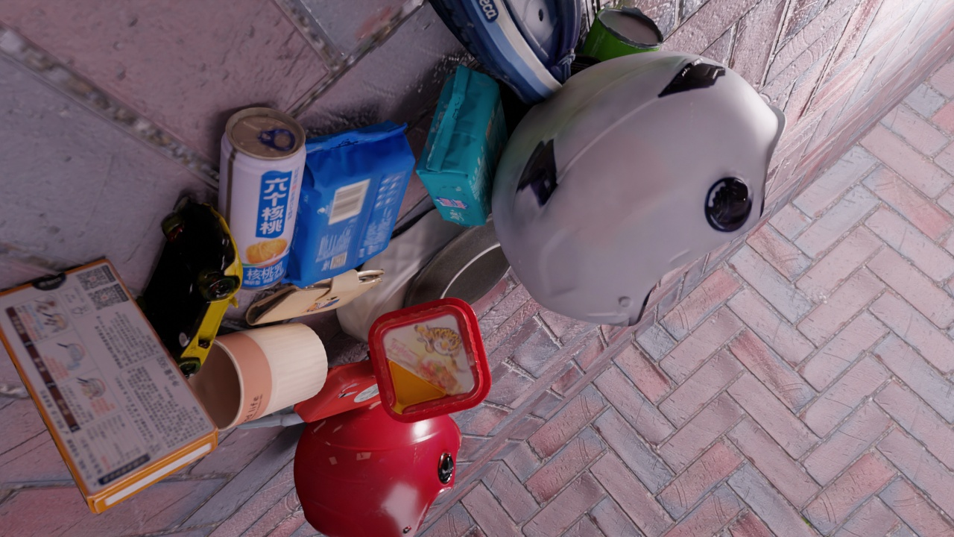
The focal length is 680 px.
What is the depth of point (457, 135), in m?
0.56
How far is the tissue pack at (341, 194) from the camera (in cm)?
55.0
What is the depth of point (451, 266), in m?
0.76
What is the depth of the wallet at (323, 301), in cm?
64.8
